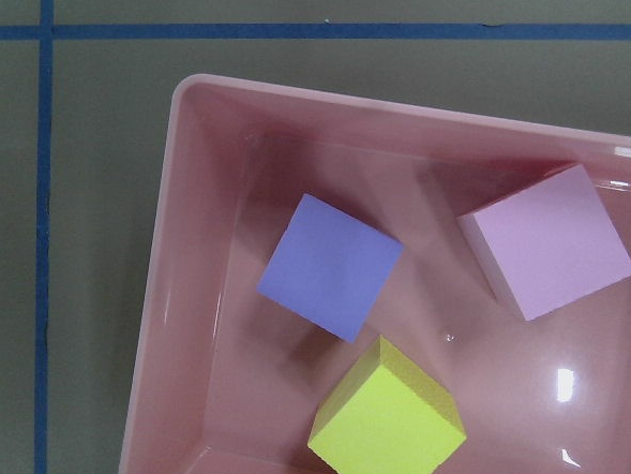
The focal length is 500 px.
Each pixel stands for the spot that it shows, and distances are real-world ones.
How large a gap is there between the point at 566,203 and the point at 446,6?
15.2cm

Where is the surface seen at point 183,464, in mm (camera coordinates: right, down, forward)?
(-84, 146, 321)

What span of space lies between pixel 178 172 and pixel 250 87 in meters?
0.055

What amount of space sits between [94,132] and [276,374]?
21.2 centimetres

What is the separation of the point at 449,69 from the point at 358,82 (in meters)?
0.059

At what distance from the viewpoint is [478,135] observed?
0.243m

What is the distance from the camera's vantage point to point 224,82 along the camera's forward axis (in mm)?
235

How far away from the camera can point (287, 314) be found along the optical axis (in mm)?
337

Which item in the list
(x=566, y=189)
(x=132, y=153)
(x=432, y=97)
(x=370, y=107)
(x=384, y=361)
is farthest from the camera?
(x=132, y=153)

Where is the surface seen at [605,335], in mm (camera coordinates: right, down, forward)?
(185, 62, 313)

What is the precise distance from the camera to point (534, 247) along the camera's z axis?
0.259 meters

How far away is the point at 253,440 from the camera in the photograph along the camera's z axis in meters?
0.344

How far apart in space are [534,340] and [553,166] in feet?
0.370

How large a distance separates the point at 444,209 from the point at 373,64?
0.106 metres

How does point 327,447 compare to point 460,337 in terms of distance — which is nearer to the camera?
point 327,447

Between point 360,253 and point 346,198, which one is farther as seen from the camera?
point 346,198

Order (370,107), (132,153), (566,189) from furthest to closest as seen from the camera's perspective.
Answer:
(132,153) → (566,189) → (370,107)

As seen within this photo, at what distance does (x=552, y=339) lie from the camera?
31.7cm

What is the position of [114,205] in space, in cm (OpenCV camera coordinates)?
(-14.2, -2.2, 35.3)

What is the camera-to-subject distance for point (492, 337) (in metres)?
0.322

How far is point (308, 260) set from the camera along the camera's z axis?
0.897 feet

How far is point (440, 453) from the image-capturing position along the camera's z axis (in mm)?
268

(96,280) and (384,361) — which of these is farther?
(96,280)
